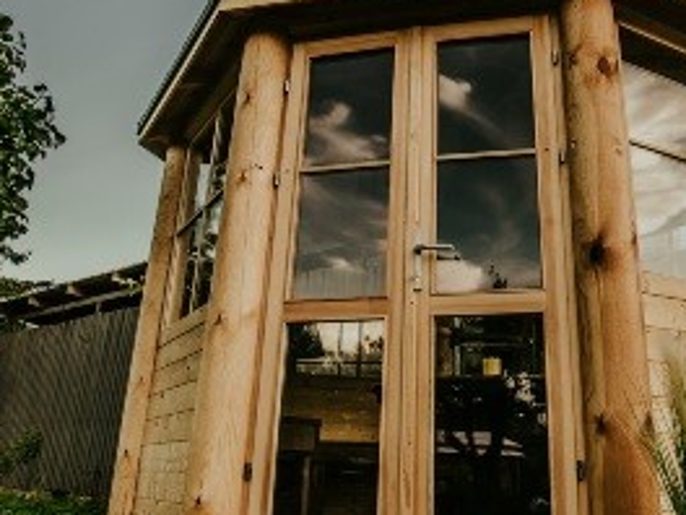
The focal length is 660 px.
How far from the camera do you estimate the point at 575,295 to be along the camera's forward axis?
10.7ft

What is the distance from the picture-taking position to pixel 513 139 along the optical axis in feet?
11.9

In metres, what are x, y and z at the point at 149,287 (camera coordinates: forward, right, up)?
(5.61, -1.44, -0.17)

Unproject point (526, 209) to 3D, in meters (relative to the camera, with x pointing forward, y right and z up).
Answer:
(3.52, 1.02, 0.27)

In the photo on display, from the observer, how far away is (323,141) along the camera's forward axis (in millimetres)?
4048

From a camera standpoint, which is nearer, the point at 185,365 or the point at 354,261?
the point at 354,261

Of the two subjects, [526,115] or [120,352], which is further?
[120,352]

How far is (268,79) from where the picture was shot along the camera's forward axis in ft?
13.2

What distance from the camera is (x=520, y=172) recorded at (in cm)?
357

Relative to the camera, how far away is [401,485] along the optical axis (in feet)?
11.2

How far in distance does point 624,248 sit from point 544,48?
4.24 ft

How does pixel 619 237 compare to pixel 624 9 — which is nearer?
pixel 619 237

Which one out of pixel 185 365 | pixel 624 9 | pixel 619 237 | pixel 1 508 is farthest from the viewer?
pixel 1 508

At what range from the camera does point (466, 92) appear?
3764 mm

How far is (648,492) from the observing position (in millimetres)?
2921

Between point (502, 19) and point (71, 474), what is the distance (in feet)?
35.1

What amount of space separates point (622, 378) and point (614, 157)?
1086mm

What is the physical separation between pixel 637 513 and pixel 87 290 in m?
12.3

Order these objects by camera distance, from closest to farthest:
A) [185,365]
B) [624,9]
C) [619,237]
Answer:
[619,237]
[624,9]
[185,365]

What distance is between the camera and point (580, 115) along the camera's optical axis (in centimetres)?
328

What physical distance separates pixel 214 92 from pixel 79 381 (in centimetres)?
851

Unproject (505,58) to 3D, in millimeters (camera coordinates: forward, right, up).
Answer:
(3727, 984, 1197)

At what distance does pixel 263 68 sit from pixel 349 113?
1.92 ft
